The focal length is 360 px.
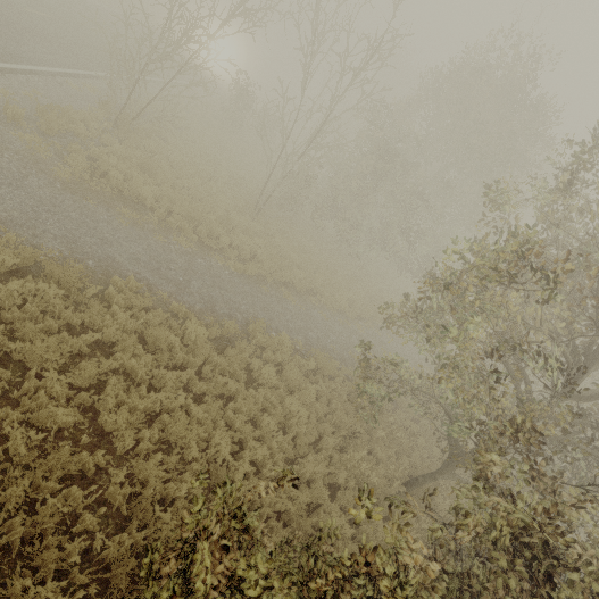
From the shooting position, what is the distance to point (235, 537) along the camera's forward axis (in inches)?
156

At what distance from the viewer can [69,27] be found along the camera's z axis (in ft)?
59.1

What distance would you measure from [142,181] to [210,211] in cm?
325

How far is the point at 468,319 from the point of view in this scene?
634 centimetres

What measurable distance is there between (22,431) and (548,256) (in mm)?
10826

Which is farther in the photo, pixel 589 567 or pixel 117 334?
pixel 117 334

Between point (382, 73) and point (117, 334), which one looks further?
point (382, 73)

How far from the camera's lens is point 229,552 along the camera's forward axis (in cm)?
372

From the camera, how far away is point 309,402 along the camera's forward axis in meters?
11.1

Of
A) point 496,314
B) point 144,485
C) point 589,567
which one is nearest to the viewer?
point 589,567

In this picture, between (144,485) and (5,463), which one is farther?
(144,485)

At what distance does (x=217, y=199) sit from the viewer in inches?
611

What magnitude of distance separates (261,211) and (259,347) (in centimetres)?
949

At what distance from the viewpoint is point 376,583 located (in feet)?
12.6

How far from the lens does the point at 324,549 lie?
15.2 feet

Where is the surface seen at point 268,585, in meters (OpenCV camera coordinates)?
(-0.28, 2.65, 3.41)

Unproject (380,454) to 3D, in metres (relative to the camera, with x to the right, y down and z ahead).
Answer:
(2.52, 4.81, 11.37)

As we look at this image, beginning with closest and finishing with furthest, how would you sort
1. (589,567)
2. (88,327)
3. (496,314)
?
1. (589,567)
2. (496,314)
3. (88,327)

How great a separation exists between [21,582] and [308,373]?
8.78 metres

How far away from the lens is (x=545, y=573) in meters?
3.92

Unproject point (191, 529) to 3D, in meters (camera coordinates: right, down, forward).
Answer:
(-1.09, 2.32, 3.73)

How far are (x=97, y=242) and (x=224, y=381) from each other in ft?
17.2
